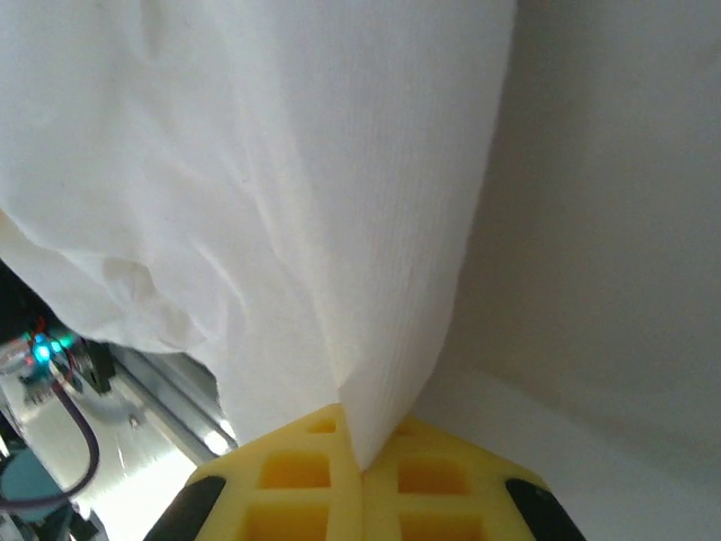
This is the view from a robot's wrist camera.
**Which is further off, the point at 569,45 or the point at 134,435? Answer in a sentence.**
That would be the point at 134,435.

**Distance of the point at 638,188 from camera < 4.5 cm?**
no

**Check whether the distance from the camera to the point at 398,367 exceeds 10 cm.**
no

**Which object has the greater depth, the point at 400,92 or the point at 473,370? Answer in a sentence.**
The farther one is the point at 473,370.

